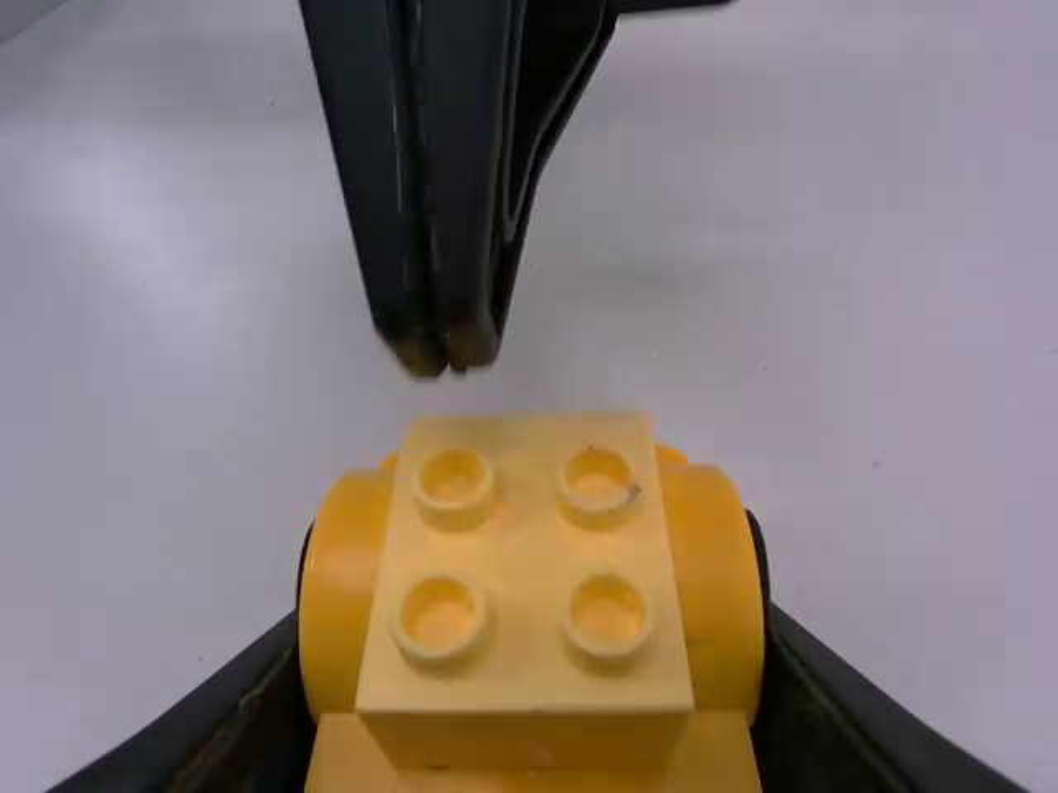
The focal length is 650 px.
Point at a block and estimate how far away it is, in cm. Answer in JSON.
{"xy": [523, 648], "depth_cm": 6.5}
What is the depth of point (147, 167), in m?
0.226
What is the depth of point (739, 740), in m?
0.064
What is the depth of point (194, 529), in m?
0.124
